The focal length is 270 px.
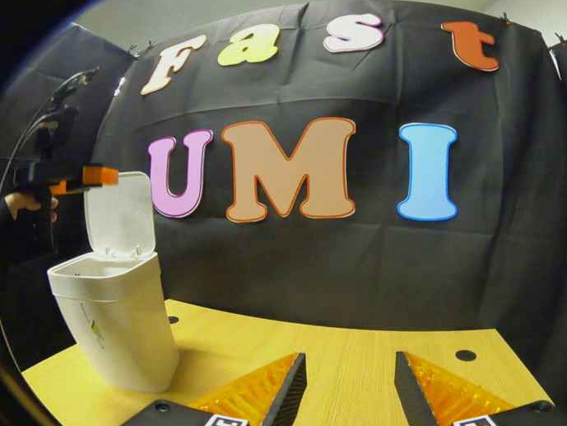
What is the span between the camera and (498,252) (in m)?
0.547

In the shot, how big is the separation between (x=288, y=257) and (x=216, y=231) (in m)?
0.236

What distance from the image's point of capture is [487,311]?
1.804ft

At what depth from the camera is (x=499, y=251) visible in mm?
546

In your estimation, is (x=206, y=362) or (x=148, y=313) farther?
(x=206, y=362)

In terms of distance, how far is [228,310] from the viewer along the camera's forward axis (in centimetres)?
79.4

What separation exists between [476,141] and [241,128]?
25.83 inches

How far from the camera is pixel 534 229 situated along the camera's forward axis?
0.509 meters

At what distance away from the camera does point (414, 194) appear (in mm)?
620

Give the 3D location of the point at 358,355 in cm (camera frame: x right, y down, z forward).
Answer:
(15.7, 35.9, 51.3)

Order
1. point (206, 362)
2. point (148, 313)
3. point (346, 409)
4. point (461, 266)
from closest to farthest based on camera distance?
point (346, 409), point (148, 313), point (206, 362), point (461, 266)

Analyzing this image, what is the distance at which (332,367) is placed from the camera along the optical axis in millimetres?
468

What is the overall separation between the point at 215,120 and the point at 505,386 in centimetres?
108.5

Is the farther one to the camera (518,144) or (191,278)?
(191,278)

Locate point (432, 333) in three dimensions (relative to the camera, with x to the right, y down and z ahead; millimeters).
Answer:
(393, 360, 580)

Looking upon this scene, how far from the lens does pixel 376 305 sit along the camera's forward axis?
653 millimetres

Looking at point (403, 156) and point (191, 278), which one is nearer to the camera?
point (403, 156)

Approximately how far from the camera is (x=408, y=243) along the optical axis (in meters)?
0.625

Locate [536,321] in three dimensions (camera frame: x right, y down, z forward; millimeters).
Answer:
(757, 344, 485)

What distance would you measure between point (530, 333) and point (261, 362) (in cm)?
81.3

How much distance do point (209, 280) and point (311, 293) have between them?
330 millimetres

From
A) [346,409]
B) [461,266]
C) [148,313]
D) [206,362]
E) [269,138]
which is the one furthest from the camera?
[269,138]

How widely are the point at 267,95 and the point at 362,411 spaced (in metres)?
0.904
